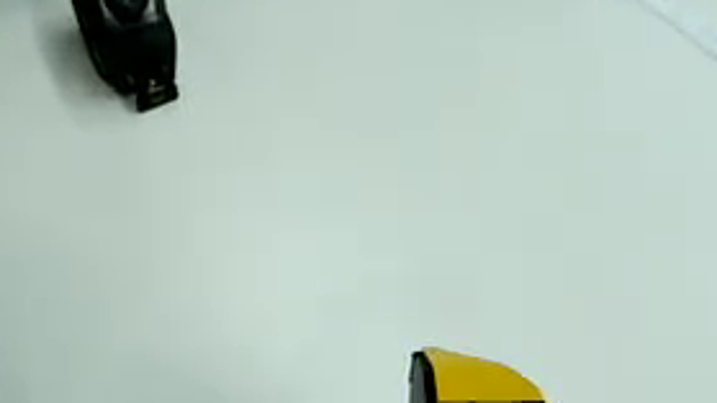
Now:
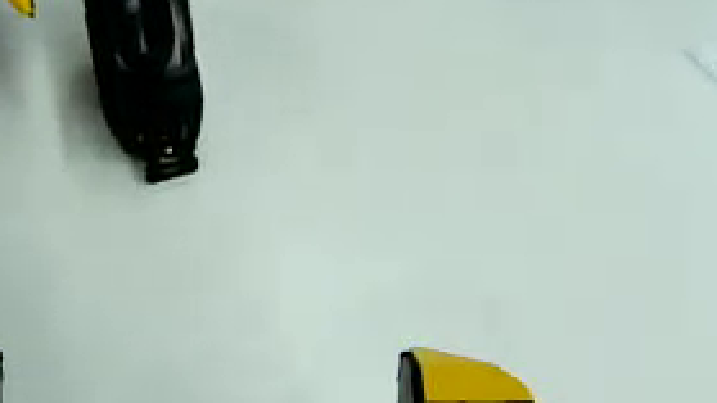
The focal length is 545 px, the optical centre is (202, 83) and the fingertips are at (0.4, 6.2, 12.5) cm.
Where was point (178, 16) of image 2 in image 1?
out of view
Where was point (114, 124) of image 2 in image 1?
[102, 69]
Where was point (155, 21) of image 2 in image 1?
out of view
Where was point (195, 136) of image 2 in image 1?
[173, 70]
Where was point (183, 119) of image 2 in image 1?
[162, 58]
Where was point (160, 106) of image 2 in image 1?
[142, 48]
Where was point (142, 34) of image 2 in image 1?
out of view
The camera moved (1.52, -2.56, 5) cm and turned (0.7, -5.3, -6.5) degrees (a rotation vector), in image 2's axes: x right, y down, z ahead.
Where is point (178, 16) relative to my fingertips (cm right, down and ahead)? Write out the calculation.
In image 1: out of view, so can't triangulate
Estimated depth ~ 23.1 cm
Right of the camera = (x - centre x) * depth / focal length = (178 - 202) * 23.1 / 545 = -1.0 cm
Down from the camera = (y - centre y) * depth / focal length = (16 - 83) * 23.1 / 545 = -2.8 cm
From the fingertips = (right, down, depth) - fingertips = (-1.0, -2.8, 23.1) - (0.4, 6.2, 12.5) = (-1.4, -9.0, 10.6) cm
If I closed now, would that point be between the fingertips? no
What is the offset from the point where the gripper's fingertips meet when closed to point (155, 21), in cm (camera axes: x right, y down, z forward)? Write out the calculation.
In image 1: out of view, so can't triangulate
Estimated depth ~ 22.8 cm
Right of the camera = (x - centre x) * depth / focal length = (155 - 202) * 22.8 / 545 = -2.0 cm
Down from the camera = (y - centre y) * depth / focal length = (21 - 83) * 22.8 / 545 = -2.6 cm
From the fingertips = (right, down, depth) - fingertips = (-2.0, -2.6, 22.8) - (0.4, 6.2, 12.5) = (-2.4, -8.8, 10.3) cm
If I closed now, would that point be between the fingertips? no
